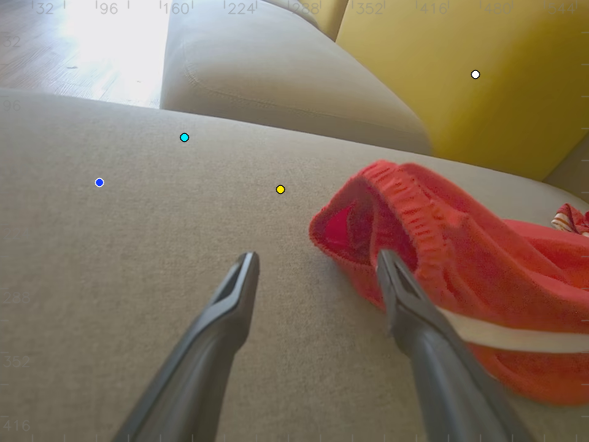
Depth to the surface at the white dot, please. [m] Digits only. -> 0.624
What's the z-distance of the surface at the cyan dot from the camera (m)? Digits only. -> 0.267
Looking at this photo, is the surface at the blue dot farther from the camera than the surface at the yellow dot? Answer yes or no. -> No
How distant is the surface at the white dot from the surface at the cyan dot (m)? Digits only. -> 0.658
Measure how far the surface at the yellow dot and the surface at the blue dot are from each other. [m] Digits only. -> 0.121
